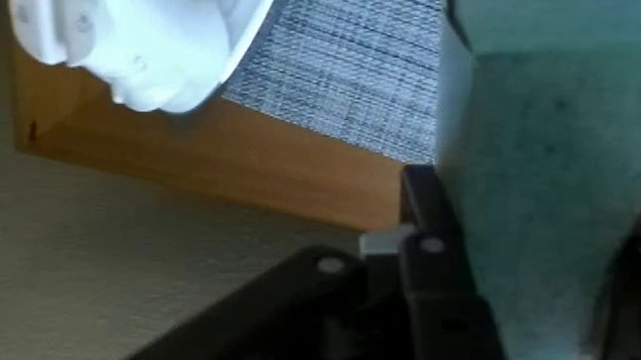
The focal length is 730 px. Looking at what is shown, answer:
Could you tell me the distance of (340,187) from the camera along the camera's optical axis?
380 millimetres

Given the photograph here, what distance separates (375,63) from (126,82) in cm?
12.6

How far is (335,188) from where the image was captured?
380 millimetres

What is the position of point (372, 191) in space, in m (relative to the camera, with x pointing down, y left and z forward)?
(0.006, -0.027, 0.377)

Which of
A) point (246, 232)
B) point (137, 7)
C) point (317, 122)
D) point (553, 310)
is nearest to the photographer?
point (553, 310)

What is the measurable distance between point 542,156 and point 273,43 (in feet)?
0.772

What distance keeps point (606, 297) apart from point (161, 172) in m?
0.315

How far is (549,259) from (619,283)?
2.0 cm

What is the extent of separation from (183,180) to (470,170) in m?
0.288

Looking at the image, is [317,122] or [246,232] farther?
[246,232]

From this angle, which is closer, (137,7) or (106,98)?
(137,7)

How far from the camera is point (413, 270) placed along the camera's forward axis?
11.9 centimetres

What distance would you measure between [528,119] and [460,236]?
27mm

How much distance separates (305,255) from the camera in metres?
0.123

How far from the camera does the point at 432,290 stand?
0.109 m

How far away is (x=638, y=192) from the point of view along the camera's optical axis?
12.2 centimetres

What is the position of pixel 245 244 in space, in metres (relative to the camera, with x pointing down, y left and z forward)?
(0.038, 0.045, 0.437)

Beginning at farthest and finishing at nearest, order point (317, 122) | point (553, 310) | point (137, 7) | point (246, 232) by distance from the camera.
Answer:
point (246, 232)
point (317, 122)
point (137, 7)
point (553, 310)

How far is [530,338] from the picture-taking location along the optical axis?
133 millimetres

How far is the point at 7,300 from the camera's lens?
460mm

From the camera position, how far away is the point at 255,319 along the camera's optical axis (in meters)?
0.107

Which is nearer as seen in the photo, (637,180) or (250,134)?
(637,180)

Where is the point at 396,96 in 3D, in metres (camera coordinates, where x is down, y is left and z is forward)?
(-0.040, -0.036, 0.344)
